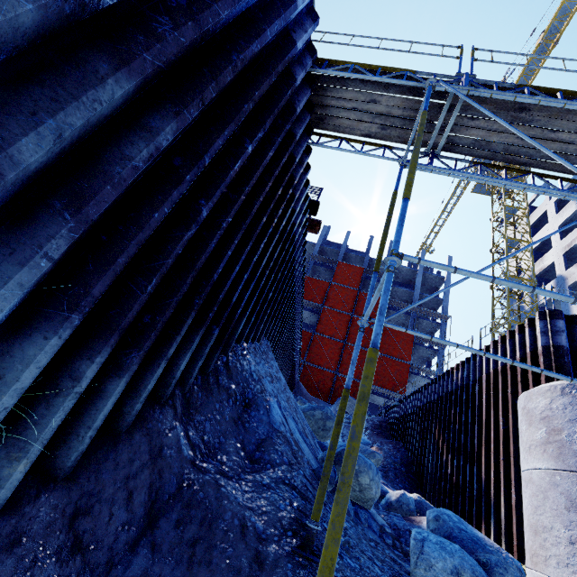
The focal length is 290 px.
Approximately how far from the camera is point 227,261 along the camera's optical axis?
4660 mm

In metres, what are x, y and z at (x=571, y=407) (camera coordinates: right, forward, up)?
(4.99, 5.10, -2.09)

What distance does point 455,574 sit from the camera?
11.5 ft

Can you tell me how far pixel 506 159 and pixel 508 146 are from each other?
0.86 ft

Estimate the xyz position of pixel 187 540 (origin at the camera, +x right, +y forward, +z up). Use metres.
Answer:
(-0.94, 2.66, -2.32)

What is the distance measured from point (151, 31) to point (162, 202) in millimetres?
1234

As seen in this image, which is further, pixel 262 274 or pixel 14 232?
pixel 262 274

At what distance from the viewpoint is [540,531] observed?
189 inches

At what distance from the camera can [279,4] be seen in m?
3.82

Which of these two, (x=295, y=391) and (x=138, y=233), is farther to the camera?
(x=295, y=391)

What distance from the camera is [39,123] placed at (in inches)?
62.0

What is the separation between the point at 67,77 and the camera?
66.8 inches

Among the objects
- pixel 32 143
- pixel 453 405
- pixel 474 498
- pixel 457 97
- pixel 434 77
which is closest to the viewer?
pixel 32 143

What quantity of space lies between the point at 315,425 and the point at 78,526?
7785mm

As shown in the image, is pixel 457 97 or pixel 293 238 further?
pixel 293 238

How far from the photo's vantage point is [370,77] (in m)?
5.18

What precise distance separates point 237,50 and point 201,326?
3.40m

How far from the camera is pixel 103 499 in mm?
2527

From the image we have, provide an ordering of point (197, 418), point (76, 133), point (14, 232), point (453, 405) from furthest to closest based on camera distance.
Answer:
1. point (453, 405)
2. point (197, 418)
3. point (76, 133)
4. point (14, 232)

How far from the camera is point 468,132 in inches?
230

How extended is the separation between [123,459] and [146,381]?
0.76 meters

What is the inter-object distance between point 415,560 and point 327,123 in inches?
311

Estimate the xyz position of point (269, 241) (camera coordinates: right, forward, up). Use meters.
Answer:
(-0.42, 6.26, 1.03)
